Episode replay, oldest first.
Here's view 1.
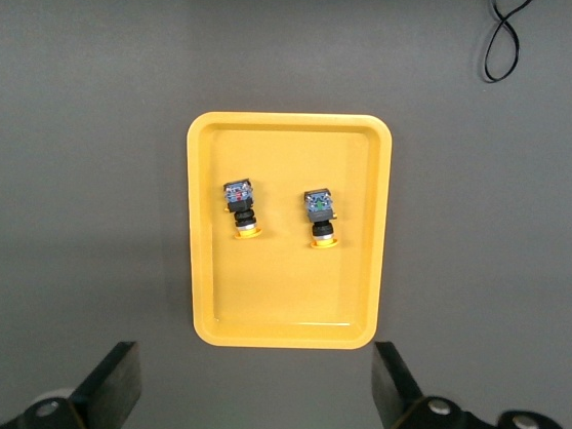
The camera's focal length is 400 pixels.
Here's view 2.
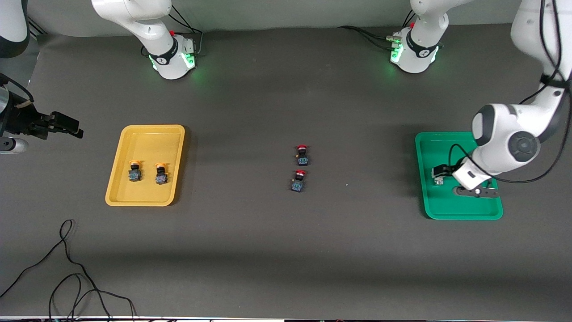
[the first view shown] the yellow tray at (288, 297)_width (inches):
10.5
